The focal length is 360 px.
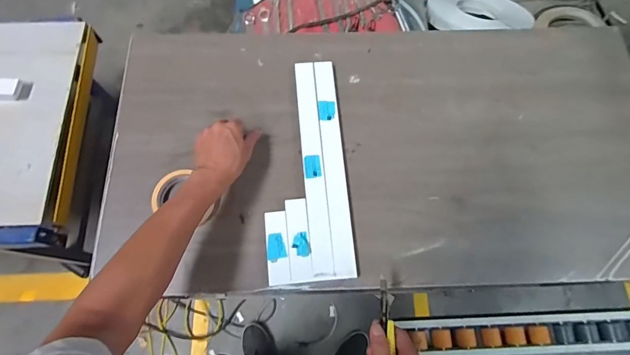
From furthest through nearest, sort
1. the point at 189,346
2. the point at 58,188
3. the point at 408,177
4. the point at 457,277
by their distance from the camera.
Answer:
1. the point at 189,346
2. the point at 58,188
3. the point at 408,177
4. the point at 457,277

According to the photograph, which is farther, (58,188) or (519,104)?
(58,188)

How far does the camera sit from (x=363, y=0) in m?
1.03

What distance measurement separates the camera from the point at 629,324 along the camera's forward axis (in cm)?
56.8

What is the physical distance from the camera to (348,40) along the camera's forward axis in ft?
2.37

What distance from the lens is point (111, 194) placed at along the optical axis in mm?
605

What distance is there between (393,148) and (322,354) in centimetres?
99.9

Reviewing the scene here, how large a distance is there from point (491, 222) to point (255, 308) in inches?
41.27

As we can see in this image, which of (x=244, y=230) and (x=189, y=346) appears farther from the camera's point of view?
(x=189, y=346)

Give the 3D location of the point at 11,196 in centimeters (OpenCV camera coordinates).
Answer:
(-80.5, 5.0, 94.4)

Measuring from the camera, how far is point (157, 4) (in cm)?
188.5

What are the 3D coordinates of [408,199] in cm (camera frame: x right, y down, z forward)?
(16.1, 3.8, 61.8)

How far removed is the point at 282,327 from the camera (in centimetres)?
138.6

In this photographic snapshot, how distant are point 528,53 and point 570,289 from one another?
3.791 feet

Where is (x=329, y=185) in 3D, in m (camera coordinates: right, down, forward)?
(0.024, 0.014, 0.601)

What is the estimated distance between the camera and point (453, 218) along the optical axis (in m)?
0.60

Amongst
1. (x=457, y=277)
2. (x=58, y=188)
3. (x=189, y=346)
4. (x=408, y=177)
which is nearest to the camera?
(x=457, y=277)

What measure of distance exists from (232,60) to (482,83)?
0.49 metres

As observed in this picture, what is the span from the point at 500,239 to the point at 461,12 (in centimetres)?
97.5

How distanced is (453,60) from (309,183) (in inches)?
15.26

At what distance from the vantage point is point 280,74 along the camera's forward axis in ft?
2.25

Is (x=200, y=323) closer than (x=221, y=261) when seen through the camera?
No

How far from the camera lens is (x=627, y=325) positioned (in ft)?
1.86
